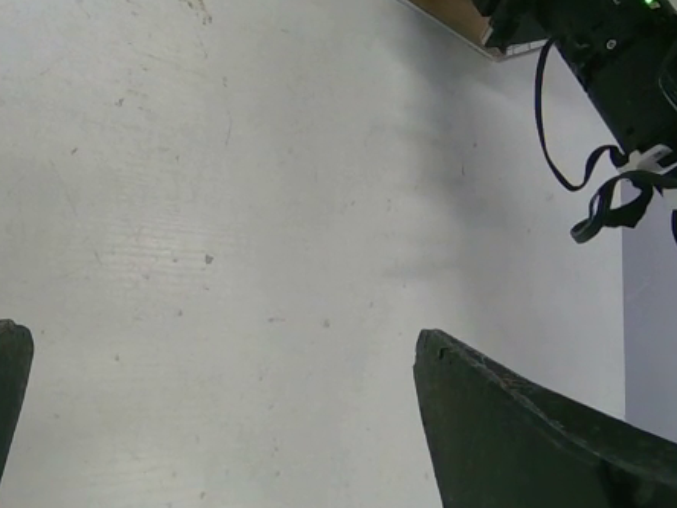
Depth estimate for the spot at pixel [377, 189], please. Report lengths in mm. Number only.
433

How do the spot at pixel [180, 319] and the spot at pixel [311, 354] compare, which is closer to the camera?
spot at pixel [180, 319]

Let me check the distance from the spot at pixel [328, 379] to the spot at pixel [180, 319]. Report lengths in mm. Number only.
112

How far away from the viewer does the spot at pixel [244, 150] sit, in mm? Number only.
348

how far the spot at pixel [340, 339] from the spot at pixel [311, 354]
Report lengths in mm. Number only.
27

Determine whether the spot at pixel [195, 16] is positioned at a distance of less than 580 mm from the camera. Yes or no?
yes

